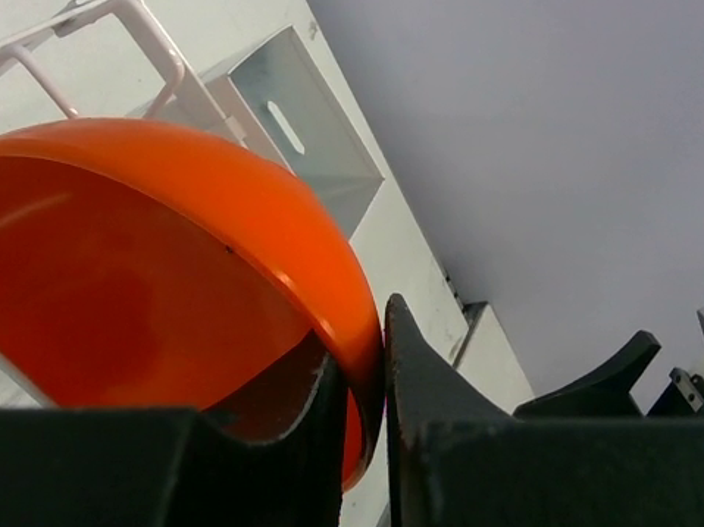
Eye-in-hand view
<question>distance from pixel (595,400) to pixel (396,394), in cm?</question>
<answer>I get 40.4 cm.</answer>
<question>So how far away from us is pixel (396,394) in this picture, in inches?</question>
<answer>3.4 in from the camera.</answer>
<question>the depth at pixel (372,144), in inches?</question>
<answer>Roughly 27.4 in from the viewpoint.</answer>
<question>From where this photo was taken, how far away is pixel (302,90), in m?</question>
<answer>Approximately 0.238 m.</answer>
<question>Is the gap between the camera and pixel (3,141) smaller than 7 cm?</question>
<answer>no</answer>
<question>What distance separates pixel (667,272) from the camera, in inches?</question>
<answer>That's 26.7 in.</answer>
